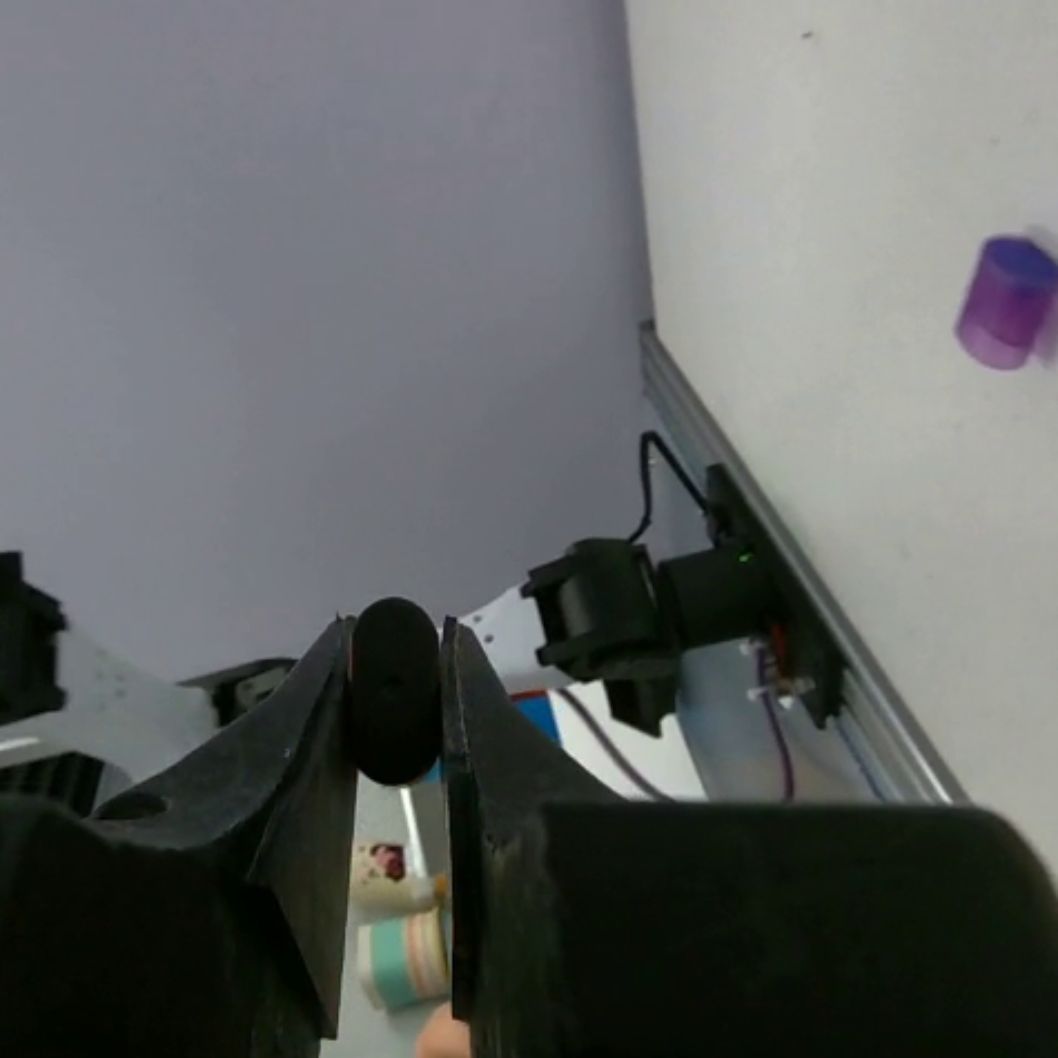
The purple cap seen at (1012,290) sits 9.7 inches from the camera.
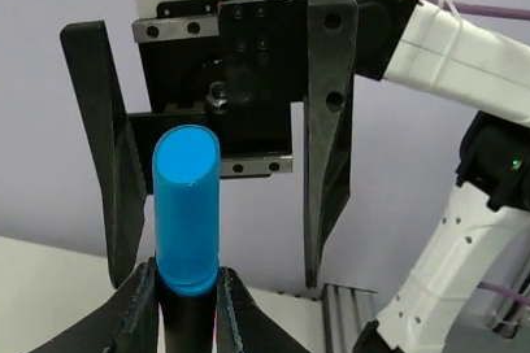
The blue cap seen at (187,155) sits 4.5 inches from the camera.
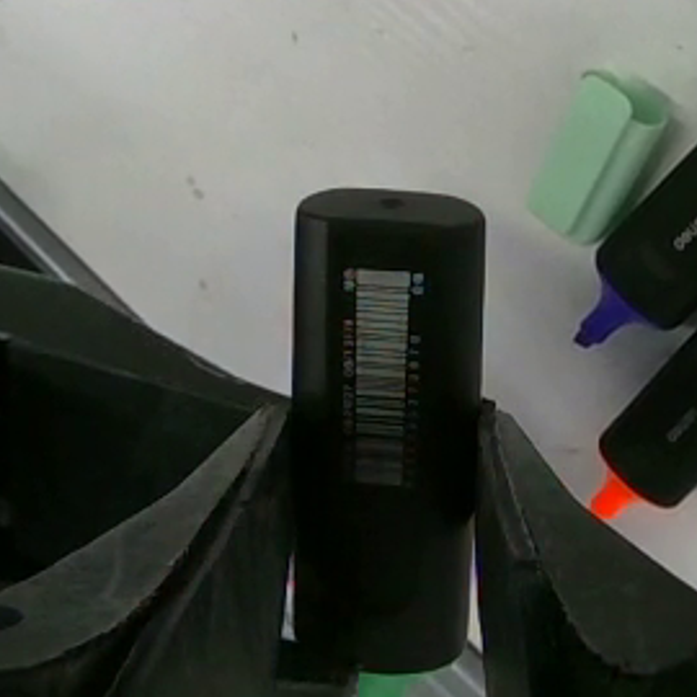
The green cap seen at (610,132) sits 9.1 inches from the camera.
